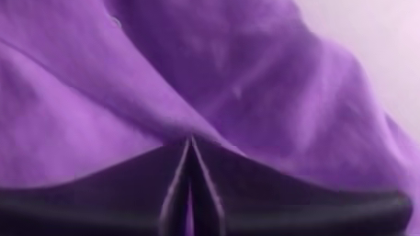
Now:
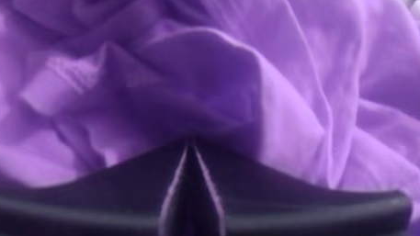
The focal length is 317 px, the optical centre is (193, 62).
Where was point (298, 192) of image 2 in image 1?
on the gripper
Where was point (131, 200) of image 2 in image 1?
on the gripper
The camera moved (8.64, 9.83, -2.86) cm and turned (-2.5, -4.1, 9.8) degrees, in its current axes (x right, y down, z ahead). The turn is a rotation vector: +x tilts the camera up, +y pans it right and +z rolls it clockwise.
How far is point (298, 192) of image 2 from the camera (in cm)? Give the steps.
Same point in image 1: it moves with the camera, so can't triangulate
Depth by eye ≈ 5.3 cm
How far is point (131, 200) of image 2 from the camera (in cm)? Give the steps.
Same point in image 1: it moves with the camera, so can't triangulate
Depth by eye ≈ 4.9 cm
